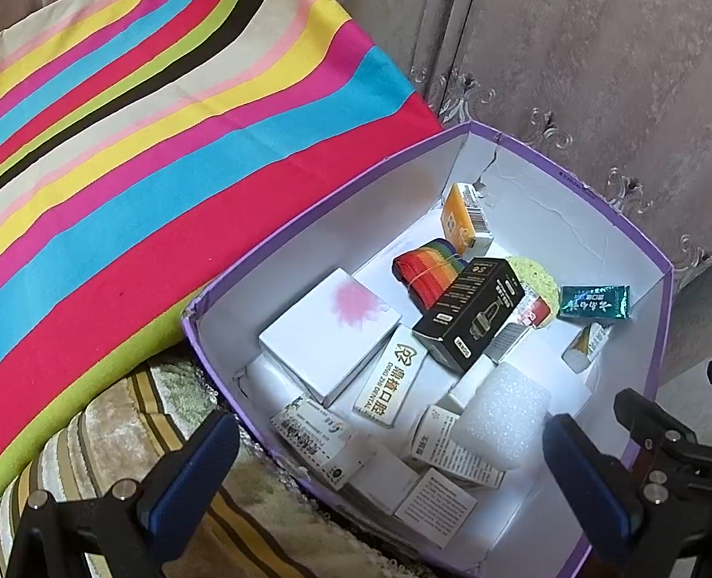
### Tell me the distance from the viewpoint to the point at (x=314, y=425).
0.207 m

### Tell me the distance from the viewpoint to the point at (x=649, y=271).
0.255 m

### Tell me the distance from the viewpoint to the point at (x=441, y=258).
0.306 m

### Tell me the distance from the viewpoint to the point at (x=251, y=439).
0.146 m

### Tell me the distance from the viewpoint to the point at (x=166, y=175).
0.238 m

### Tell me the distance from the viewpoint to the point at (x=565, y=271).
0.330 m

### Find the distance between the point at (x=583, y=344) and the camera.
0.283 m

